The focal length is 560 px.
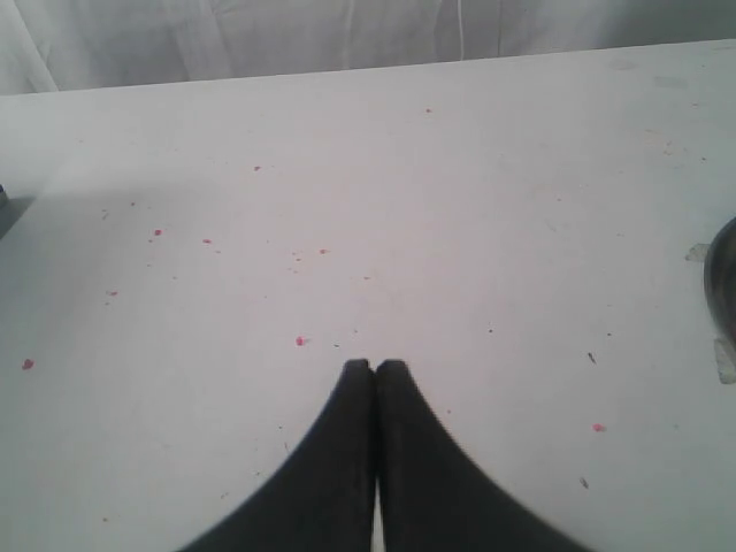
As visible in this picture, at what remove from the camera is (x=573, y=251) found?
1.254ft

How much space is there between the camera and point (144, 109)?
2.114 ft

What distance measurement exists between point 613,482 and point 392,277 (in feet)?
0.57

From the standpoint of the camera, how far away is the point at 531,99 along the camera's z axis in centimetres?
57.5

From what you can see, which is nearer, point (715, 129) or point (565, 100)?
point (715, 129)

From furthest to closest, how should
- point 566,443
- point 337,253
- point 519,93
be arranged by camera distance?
point 519,93 → point 337,253 → point 566,443

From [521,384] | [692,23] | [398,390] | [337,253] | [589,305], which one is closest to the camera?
[398,390]

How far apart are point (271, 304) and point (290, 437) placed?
0.334 feet

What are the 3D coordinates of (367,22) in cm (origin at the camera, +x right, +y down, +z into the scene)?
(0.2, -29.4, 73.1)

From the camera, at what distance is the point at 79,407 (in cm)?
31.4

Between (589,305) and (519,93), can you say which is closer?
(589,305)

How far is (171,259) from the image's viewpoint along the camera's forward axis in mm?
413

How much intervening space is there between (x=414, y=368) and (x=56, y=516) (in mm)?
187

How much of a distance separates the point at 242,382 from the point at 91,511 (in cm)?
9.1

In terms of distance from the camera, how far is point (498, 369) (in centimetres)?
30.9

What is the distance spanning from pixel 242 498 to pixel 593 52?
2.012ft

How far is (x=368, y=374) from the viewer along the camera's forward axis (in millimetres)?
109

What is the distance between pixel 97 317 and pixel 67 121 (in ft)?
1.19

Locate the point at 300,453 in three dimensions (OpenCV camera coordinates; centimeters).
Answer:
(-0.9, 2.9, 8.1)

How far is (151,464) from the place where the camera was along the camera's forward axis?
0.28m

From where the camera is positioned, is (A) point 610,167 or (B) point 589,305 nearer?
(B) point 589,305

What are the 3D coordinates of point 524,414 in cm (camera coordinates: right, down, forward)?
(8.0, 8.2, 28.6)

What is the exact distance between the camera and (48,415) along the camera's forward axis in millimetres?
312
